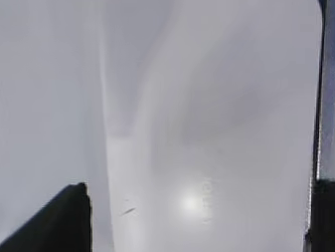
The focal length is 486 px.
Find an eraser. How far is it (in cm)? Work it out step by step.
Position in the image: (211, 141)
Opposite edges: (105, 144), (311, 154)
Span in the image = sqrt((311 - 105)**2 + (154 - 144)**2) = 206 px
Actual span ~ 6.5 cm
Depth = focal length * actual span / span in the image = 486 * 6.5 / 206 = 15.3 cm
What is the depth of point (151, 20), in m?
0.14
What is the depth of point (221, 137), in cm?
15.1
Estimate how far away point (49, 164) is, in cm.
19.7
